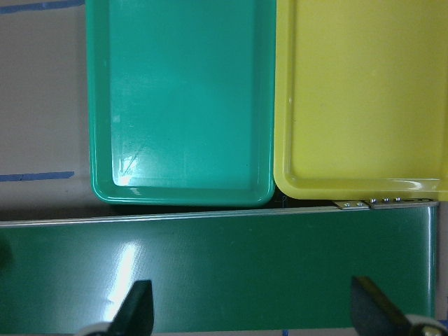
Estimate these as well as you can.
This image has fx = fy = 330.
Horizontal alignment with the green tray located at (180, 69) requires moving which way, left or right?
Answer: left
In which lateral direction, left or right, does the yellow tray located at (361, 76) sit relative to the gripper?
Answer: right
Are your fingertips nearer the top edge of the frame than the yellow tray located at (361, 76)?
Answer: no
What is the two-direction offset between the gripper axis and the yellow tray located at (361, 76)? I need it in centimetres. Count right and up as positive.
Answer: 16.9, 14.9
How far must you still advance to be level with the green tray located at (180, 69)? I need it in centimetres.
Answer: 30.7
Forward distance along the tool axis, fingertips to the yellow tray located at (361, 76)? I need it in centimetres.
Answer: 29.4
